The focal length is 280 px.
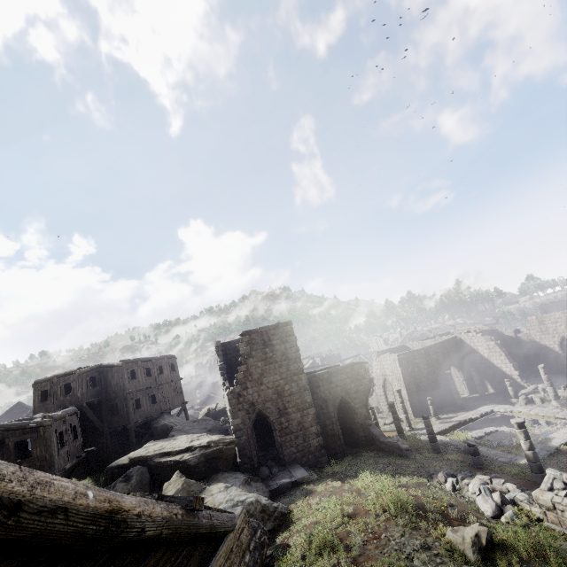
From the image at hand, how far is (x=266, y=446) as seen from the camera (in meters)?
24.6

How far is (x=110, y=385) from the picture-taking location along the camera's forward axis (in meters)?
26.0

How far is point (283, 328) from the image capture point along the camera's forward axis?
73.2 feet

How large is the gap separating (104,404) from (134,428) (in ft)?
11.3

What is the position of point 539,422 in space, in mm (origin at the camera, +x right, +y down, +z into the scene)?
(20977, 11340, 23188)

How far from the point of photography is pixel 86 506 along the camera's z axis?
192 cm

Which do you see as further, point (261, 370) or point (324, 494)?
point (261, 370)

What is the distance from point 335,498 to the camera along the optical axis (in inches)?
546

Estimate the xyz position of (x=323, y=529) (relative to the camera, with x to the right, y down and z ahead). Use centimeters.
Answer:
(153, 936, 1079)

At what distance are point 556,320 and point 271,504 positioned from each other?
130 feet

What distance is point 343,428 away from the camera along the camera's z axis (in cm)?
2539

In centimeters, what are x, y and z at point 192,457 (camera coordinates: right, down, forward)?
(-541, 1036, 1688)

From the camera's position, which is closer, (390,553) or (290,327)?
(390,553)

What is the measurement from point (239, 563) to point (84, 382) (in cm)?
2705

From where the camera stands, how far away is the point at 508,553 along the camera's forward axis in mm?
9516

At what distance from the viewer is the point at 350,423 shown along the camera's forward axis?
25.0m

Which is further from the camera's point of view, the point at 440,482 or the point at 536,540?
the point at 440,482

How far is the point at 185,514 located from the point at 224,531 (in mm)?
1123

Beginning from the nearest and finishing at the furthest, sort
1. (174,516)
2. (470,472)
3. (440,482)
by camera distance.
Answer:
(174,516) → (440,482) → (470,472)

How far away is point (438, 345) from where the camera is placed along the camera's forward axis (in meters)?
35.0

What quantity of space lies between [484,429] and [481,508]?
15.3m

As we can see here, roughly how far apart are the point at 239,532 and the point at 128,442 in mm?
28994

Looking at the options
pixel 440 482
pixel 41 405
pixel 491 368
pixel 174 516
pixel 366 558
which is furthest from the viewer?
pixel 491 368
